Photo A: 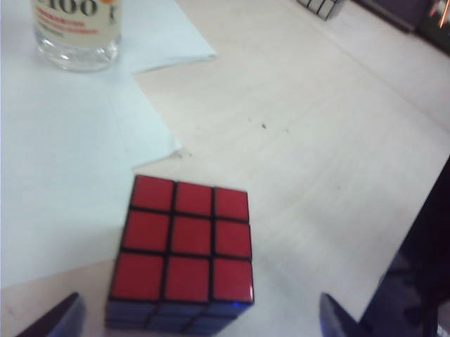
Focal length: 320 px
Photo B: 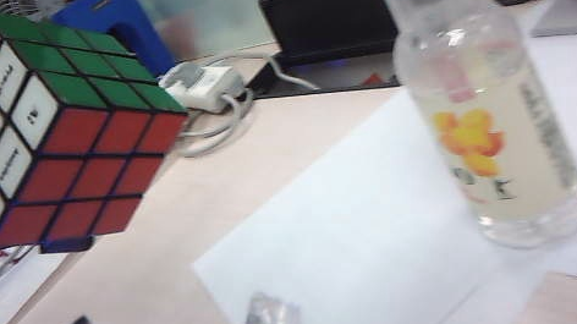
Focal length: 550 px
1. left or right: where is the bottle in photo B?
right
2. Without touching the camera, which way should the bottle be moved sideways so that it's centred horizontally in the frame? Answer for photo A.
right
